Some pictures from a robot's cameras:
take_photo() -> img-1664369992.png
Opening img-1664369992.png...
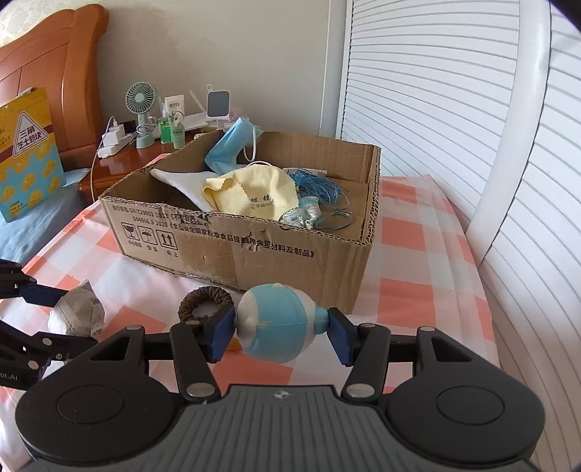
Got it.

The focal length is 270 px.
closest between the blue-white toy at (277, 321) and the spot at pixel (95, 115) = The blue-white toy at (277, 321).
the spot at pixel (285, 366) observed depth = 0.182 metres.
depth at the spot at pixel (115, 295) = 0.223 metres.
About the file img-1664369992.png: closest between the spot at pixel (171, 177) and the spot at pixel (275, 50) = The spot at pixel (171, 177).
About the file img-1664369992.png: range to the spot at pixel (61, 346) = 0.116 metres.
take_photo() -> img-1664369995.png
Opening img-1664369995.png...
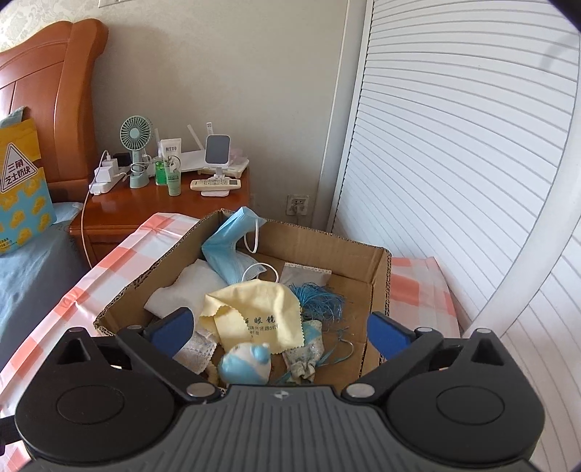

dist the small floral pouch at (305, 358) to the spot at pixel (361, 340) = 0.080 metres.
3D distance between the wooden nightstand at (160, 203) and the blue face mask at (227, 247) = 0.359 metres.
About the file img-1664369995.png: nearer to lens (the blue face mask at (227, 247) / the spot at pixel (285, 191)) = The blue face mask at (227, 247).
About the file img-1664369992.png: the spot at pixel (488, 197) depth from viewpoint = 0.272 metres.
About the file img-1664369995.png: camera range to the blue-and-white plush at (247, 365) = 0.208 metres.
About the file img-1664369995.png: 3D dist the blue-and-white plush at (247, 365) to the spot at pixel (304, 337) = 0.070 metres.
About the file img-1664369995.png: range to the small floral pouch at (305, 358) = 0.241 metres.
